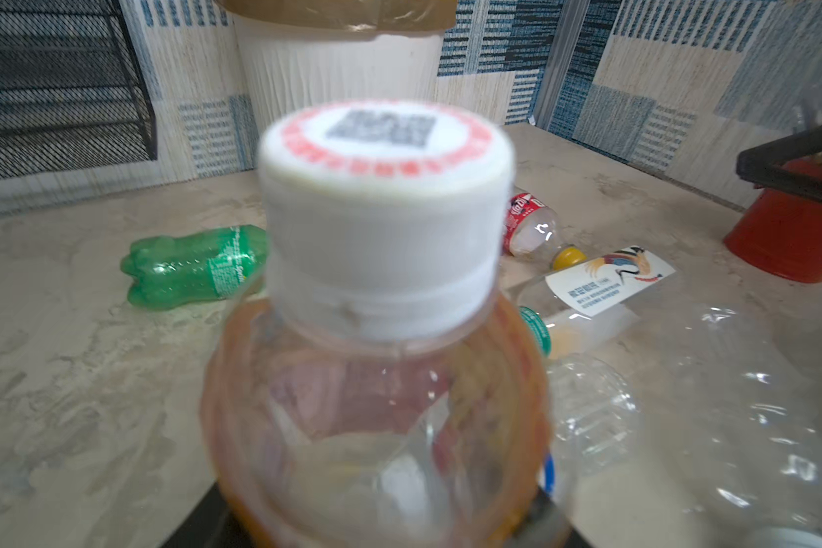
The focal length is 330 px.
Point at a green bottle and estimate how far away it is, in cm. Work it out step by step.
Pixel: (196, 267)
Edges: (191, 235), (199, 300)
Size in pixels = sqrt((199 - 191)^2 + (300 - 235)^2) = 65 px
Physical size: about 5.5 cm
Depth = focal length * physical size / size in pixels = 330 * 5.5 / 65 = 27.9 cm
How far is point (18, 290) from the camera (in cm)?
32.2
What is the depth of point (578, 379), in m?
0.21
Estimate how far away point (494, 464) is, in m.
0.07
